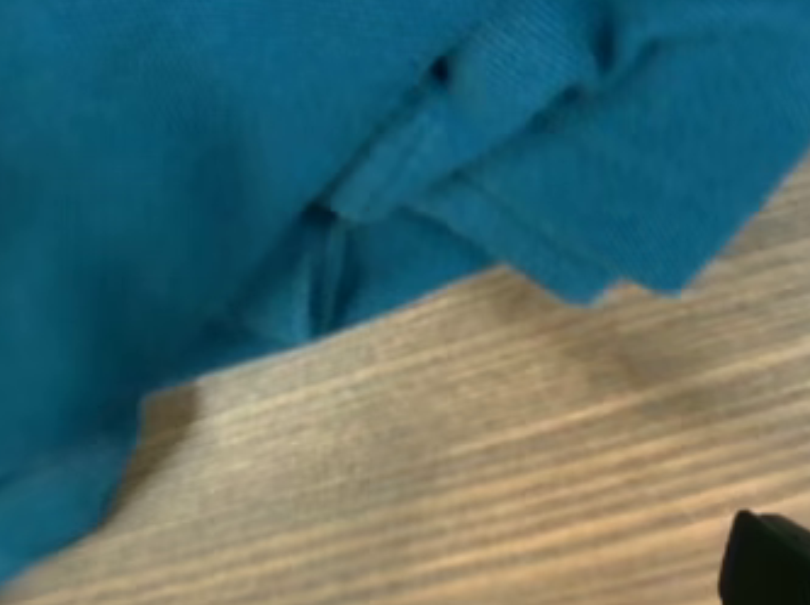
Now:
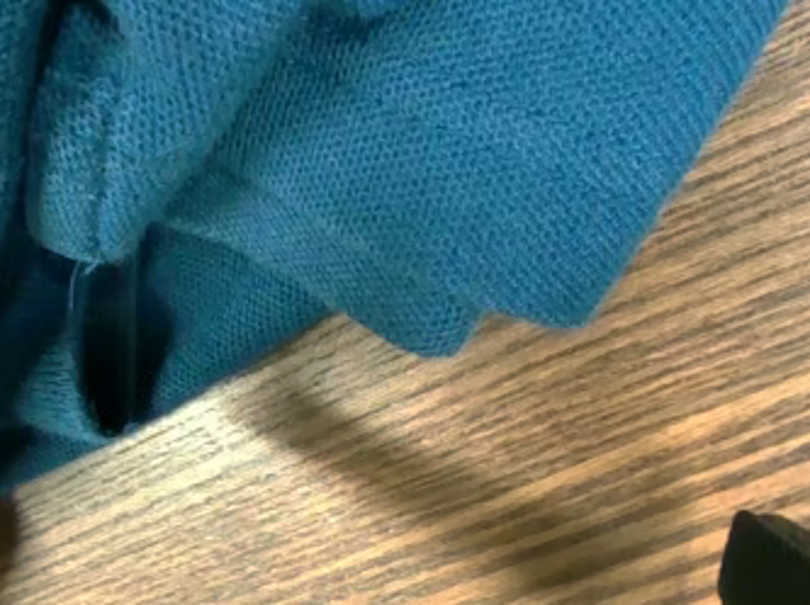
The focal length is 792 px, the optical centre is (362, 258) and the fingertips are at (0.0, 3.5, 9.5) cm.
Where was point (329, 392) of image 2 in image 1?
[471, 326]
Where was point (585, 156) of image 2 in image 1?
[703, 192]
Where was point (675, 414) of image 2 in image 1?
[710, 364]
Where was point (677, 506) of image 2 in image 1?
[702, 426]
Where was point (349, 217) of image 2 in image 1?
[542, 212]
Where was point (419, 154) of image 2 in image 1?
[599, 179]
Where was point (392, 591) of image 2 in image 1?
[491, 473]
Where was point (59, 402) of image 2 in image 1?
[288, 315]
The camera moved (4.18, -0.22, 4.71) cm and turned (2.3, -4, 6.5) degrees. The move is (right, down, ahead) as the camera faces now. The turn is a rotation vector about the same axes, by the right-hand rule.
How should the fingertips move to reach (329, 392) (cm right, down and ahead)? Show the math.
In image 1: (471, 326)
Lens distortion: small
Corrected for the turn = (471, 326) rotated by (-2.3, 4, -6.5) degrees = (537, 343)
Shift in x = 537 − 329 = 208 px
Pixels from centre = 537 − 362 = 175 px
Depth = (focal length × move right − pixels from centre × move ahead) ÷ shift = (792 × 4.18 − 175 × 4.71) ÷ 208 = (3310.56 − 824.25) ÷ 208 = 2486.31 ÷ 208 = 12.0 cm
Right of the camera = (x − centre x) × depth ÷ focal length = (329 − 362) × 12.0 ÷ 792 = -0.5 cm
Down from the camera = (y − centre y) × depth ÷ focal length = (392 − 258) × 12.0 ÷ 792 = 2.0 cm
Offset = (right, down, depth) − fingertips = (-0.5, 2.0, 12.0) − (0.0, 3.5, 9.5) = (-0.5, -1.5, 2.5) cm
Would the fingertips close on that exact spot? no
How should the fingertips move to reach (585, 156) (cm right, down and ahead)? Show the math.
In image 1: (703, 192)
Lens distortion: small
Corrected for the turn = (703, 192) rotated by (-2.3, 4, -6.5) degrees = (761, 180)
Shift in x = 761 − 585 = 176 px
Pixels from centre = 761 − 362 = 399 px
Depth = (focal length × move right − pixels from centre × move ahead) ÷ shift = (792 × 4.18 − 399 × 4.71) ÷ 176 = (3310.56 − 1879.29) ÷ 176 = 1431.27 ÷ 176 = 8.1 cm
Right of the camera = (x − centre x) × depth ÷ focal length = (585 − 362) × 8.1 ÷ 792 = 2.3 cm
Down from the camera = (y − centre y) × depth ÷ focal length = (156 − 258) × 8.1 ÷ 792 = -1.0 cm
Offset = (right, down, depth) − fingertips = (2.3, -1.0, 8.1) − (0.0, 3.5, 9.5) = (2.3, -4.5, -1.4) cm
Would the fingertips close on that exact spot? no
